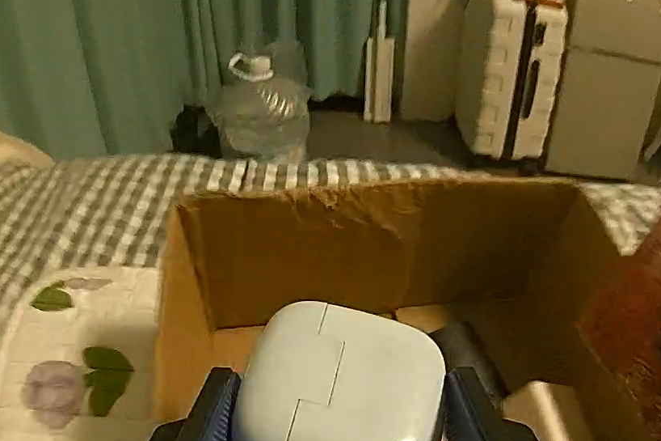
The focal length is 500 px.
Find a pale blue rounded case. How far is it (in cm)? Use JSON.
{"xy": [340, 400], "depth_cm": 10.0}
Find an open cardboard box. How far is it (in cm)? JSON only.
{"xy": [279, 251], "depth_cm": 25.1}
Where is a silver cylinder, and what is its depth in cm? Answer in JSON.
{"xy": [554, 413], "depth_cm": 22.7}
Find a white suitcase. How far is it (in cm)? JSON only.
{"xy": [510, 73], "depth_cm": 147.3}
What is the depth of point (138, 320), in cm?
28.8
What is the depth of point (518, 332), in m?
0.306
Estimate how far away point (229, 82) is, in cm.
138.6
